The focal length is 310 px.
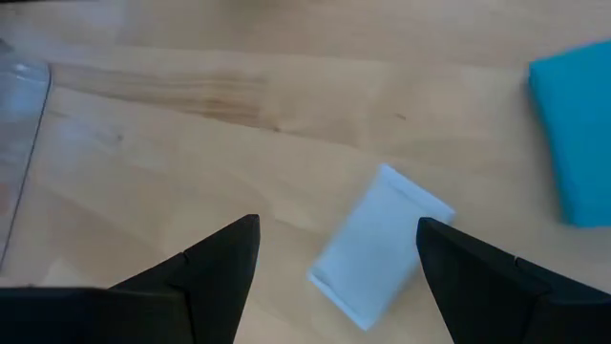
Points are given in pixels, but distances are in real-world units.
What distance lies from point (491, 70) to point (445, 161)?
4.4 centimetres

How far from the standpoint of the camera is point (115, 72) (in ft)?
0.86

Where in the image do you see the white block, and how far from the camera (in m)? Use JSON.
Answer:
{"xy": [380, 243], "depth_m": 0.127}

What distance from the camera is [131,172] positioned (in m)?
0.23

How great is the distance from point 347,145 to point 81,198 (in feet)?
0.77

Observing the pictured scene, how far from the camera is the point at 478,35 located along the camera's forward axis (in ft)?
0.45

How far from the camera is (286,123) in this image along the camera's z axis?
0.17 metres

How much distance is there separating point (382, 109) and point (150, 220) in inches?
6.73

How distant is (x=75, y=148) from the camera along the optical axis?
0.889 ft

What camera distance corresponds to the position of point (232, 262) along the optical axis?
0.264ft

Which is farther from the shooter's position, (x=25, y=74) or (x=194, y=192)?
(x=25, y=74)

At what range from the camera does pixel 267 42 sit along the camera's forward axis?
0.19 m

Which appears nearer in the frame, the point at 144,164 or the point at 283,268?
the point at 283,268

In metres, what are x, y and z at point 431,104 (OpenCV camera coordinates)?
(0.056, -0.032, 0.141)

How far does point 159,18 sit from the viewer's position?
9.70 inches

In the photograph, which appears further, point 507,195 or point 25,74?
point 25,74

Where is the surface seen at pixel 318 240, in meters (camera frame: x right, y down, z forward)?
(0.005, 0.033, 0.155)

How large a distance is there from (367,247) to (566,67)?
0.10m
